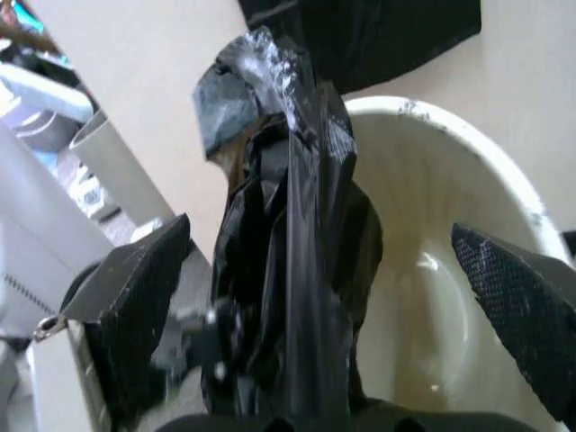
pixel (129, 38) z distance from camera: 20.6 inches
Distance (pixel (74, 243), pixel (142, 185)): 11.9 inches
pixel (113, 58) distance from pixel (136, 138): 5.5 inches
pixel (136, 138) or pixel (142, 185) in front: pixel (136, 138)
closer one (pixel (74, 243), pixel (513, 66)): pixel (513, 66)
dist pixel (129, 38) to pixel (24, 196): 28.1 inches
